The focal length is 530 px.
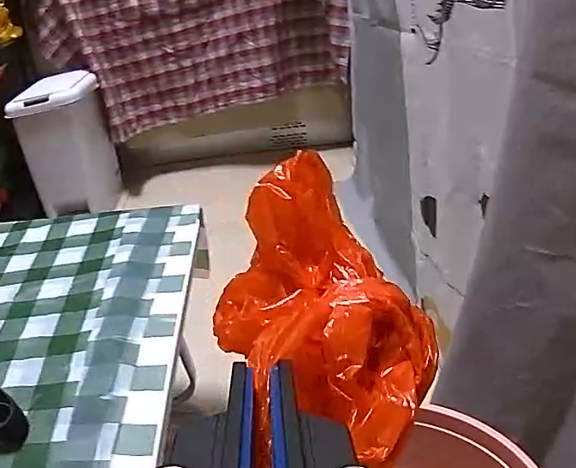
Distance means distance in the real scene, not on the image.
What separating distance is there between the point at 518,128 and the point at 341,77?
979 millimetres

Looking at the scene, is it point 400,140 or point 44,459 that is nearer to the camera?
point 44,459

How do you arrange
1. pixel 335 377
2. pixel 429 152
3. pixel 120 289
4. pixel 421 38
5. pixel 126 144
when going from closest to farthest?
pixel 335 377, pixel 120 289, pixel 421 38, pixel 429 152, pixel 126 144

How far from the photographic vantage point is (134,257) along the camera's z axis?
508mm

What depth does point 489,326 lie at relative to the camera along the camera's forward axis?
0.40 metres

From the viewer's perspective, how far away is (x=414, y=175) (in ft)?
2.36

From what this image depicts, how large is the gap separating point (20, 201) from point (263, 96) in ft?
2.15

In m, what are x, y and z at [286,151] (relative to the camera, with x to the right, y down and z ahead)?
(-0.004, -0.231, 1.455)

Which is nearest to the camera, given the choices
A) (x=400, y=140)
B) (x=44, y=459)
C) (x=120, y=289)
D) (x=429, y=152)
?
(x=44, y=459)

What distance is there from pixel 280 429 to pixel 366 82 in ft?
3.31

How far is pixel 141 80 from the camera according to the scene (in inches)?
48.55

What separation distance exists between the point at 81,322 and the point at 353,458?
38.9 centimetres

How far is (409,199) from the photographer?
79.3 centimetres

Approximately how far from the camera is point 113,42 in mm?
1183

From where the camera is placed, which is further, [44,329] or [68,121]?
[68,121]

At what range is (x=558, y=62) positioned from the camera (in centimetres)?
28.3

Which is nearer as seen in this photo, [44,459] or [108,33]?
[44,459]

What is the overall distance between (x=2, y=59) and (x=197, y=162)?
60.7 cm

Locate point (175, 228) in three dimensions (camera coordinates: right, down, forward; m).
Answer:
(-0.120, -0.007, 0.552)

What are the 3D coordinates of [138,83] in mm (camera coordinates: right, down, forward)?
(-370, -378, 1238)

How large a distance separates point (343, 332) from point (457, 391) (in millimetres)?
349

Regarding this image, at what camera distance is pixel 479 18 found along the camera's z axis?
437mm

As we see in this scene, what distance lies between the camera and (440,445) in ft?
1.18
